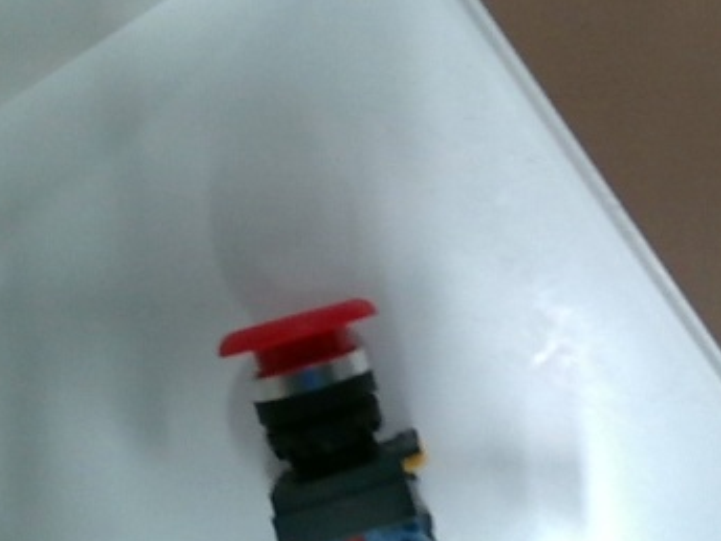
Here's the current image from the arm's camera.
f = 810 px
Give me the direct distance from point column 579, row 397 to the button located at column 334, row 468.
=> Approximately 6.8 cm
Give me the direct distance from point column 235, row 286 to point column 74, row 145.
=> Approximately 5.8 cm
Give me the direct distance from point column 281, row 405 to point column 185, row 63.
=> Approximately 9.7 cm
